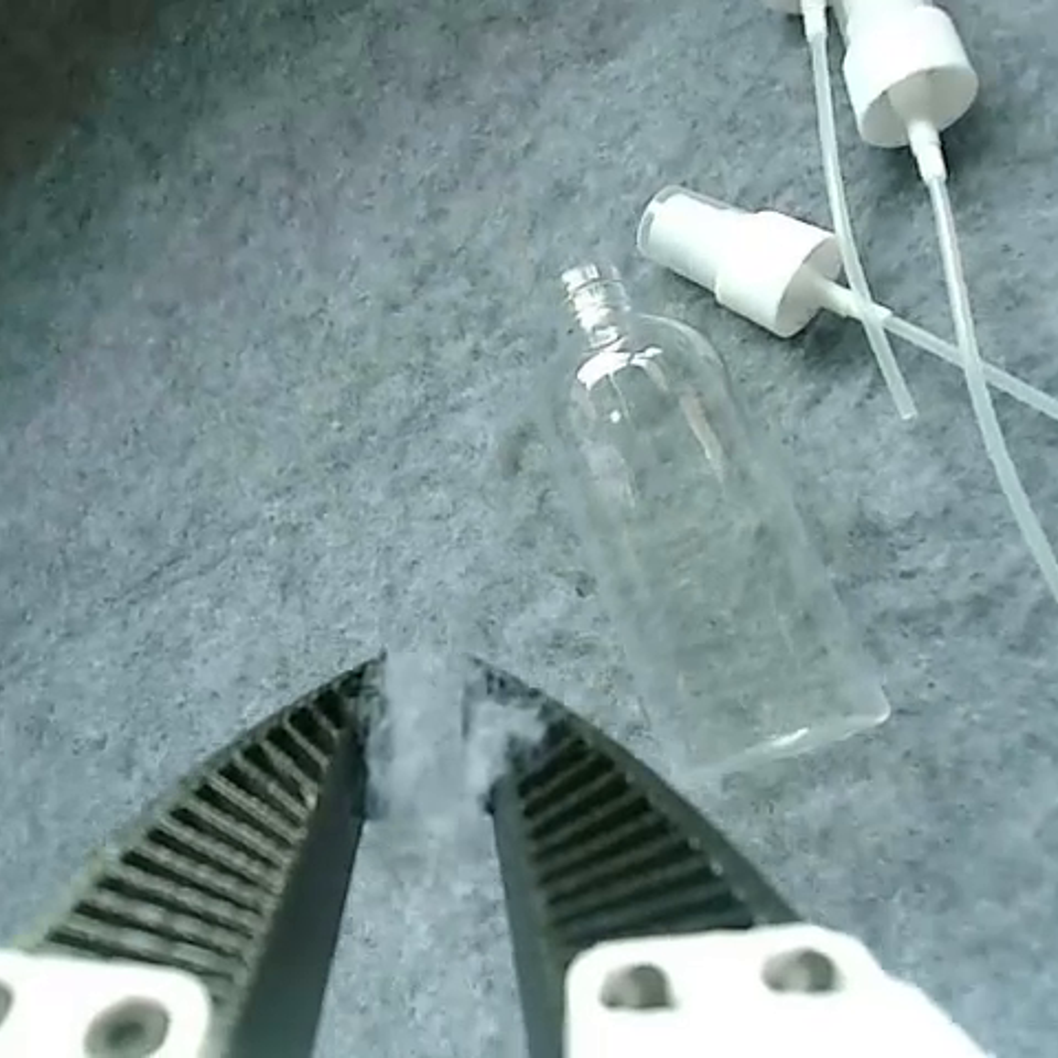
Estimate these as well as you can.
Prompt: Could you tell me whether the loose bottle would fit into a gap 10 cm wide?
A: No B: Yes
Response: B

Prompt: how long is the loose bottle actually, not in the image
A: 17.0 cm B: 11.6 cm
Response: B

Prompt: What's the distance to the loose bottle from the camera position?
A: 8.9 cm B: 13.7 cm C: 21.3 cm
Response: C

